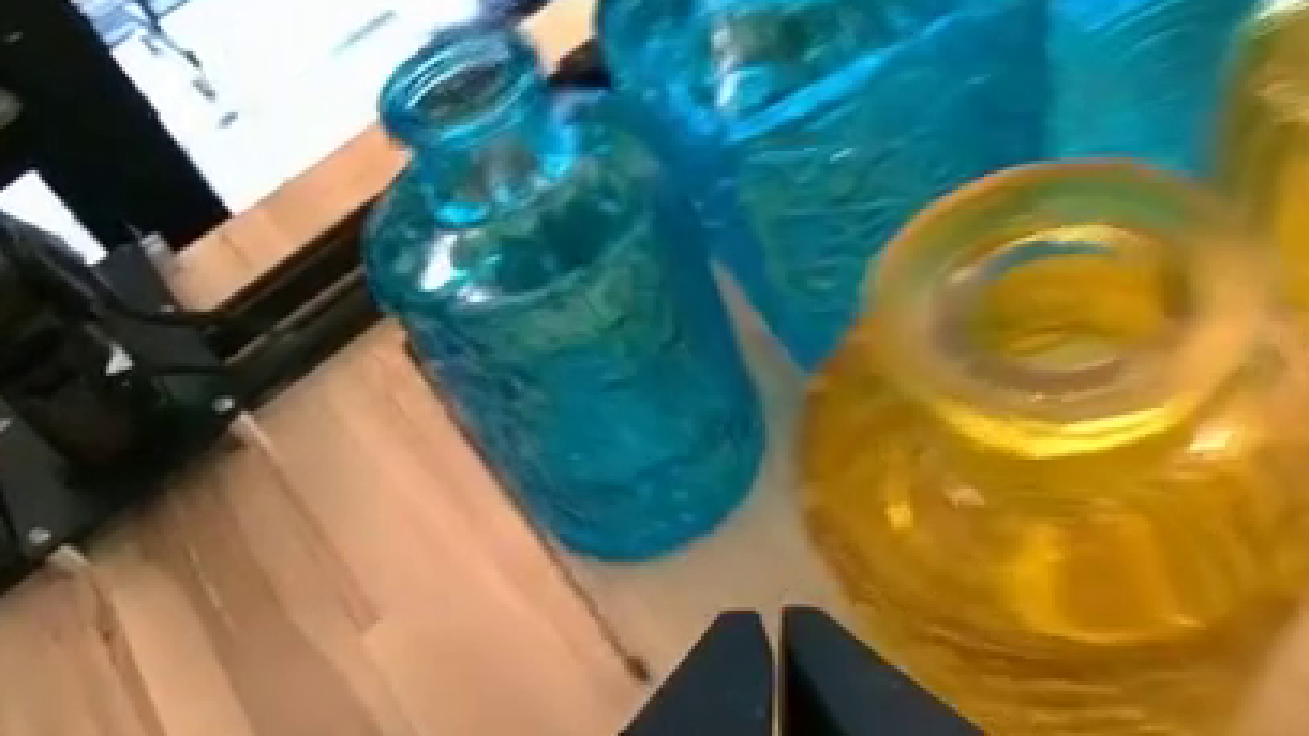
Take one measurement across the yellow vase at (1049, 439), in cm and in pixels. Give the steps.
Physical span: about 6.5 cm
Edges: (857, 329), (1306, 587)
Span in pixels = sqrt((1306 - 857)^2 + (587 - 329)^2) = 518 px
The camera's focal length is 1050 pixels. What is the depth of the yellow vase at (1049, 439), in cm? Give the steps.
Depth = focal length * physical span / span in pixels = 1050 * 6.5 / 518 = 13.2 cm
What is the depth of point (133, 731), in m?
0.444
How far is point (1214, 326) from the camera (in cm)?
12.0
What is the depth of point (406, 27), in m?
2.749
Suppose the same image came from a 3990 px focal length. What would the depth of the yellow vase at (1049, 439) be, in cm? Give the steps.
Depth = focal length * physical span / span in pixels = 3990 * 6.5 / 518 = 50.1 cm
